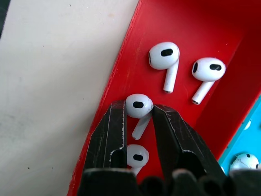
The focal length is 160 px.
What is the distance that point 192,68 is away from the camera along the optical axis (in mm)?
102

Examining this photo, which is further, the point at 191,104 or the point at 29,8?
the point at 191,104

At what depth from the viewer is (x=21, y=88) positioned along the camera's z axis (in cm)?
9.9

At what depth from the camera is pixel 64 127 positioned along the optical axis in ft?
0.358

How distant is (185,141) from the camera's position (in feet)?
0.218

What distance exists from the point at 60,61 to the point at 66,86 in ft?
0.051

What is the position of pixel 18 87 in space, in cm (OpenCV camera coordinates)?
(-6.7, -0.6, 9.8)

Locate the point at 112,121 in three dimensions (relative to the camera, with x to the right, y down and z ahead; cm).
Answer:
(-0.7, 1.1, 7.5)

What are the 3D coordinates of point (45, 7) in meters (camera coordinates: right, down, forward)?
(-0.046, -0.050, 0.089)

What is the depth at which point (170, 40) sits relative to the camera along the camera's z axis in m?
0.097

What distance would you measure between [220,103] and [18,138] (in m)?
0.135

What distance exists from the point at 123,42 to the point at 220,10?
5.7cm

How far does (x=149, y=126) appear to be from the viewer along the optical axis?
4.40 inches

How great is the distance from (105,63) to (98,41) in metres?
0.014

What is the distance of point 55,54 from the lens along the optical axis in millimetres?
96

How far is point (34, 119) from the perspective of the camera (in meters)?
0.105

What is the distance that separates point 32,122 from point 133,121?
0.067 metres

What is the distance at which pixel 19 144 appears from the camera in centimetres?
10.9

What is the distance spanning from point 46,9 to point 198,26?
0.291 ft
